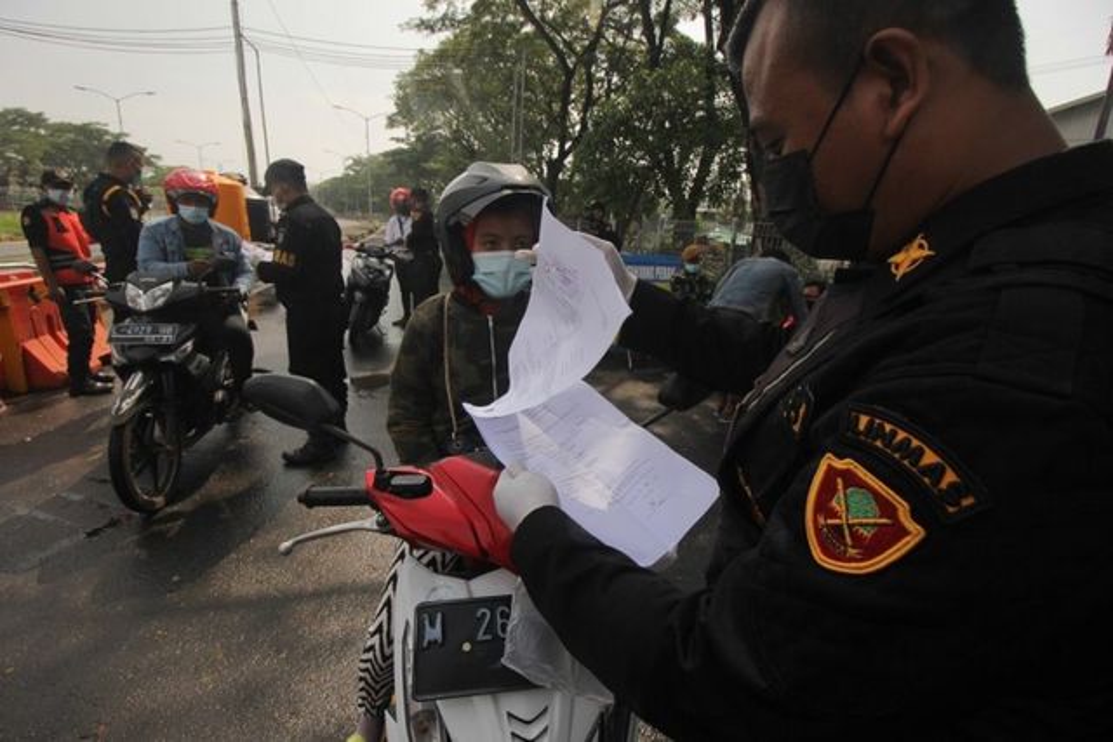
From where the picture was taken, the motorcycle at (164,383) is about 303.8 cm away.
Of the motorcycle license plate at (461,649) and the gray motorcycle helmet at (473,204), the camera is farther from the gray motorcycle helmet.
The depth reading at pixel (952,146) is 82.1 cm.
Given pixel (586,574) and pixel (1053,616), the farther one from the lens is pixel (586,574).
